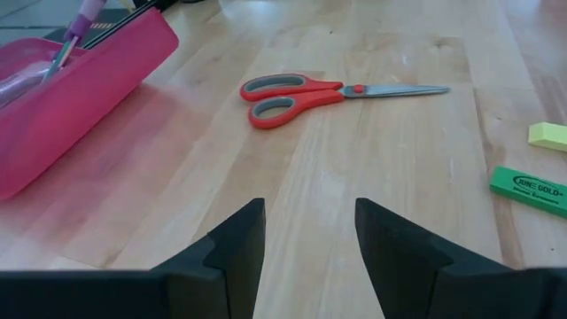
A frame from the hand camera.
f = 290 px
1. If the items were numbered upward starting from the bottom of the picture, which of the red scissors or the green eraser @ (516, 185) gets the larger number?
The red scissors.
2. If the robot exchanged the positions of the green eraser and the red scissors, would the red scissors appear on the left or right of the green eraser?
Right.
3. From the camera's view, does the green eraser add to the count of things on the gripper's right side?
Yes.
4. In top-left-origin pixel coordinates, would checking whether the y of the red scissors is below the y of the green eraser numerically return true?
Yes.
